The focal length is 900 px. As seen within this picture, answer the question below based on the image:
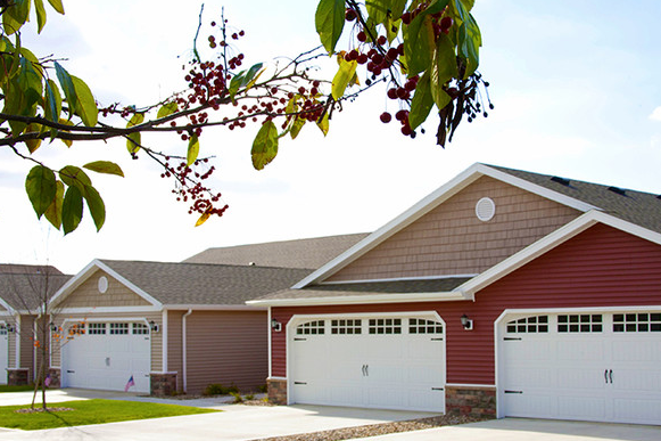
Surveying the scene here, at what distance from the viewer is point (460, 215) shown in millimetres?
21143

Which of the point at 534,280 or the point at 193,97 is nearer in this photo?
the point at 193,97

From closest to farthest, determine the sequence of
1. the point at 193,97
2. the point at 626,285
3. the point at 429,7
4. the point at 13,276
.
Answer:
the point at 429,7 < the point at 193,97 < the point at 626,285 < the point at 13,276

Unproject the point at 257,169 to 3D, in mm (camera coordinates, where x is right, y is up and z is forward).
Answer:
(-241, 170, 3011)

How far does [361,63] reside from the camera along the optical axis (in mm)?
2542

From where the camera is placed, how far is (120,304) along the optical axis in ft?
92.5

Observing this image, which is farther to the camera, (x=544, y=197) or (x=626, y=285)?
(x=544, y=197)

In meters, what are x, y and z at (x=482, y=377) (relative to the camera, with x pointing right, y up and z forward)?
(3.21, -3.31, 18.71)

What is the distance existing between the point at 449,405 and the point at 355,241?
18771mm

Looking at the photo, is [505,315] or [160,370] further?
[160,370]

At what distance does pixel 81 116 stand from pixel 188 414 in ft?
64.0

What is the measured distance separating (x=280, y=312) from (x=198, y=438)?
6779 millimetres

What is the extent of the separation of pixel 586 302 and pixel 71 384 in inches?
770

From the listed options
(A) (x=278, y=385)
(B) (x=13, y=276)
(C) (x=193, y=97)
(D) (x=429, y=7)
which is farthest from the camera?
(B) (x=13, y=276)

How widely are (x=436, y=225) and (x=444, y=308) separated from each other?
9.04 ft

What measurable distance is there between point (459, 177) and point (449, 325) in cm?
366

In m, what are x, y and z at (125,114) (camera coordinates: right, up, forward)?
(-0.82, 0.42, 3.65)

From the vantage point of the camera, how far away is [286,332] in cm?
2319

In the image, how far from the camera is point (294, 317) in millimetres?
23011

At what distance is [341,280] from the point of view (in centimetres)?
2360

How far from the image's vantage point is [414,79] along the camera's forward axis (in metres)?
2.31

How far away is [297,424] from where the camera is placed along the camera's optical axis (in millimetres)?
18701

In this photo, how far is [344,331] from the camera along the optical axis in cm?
2185
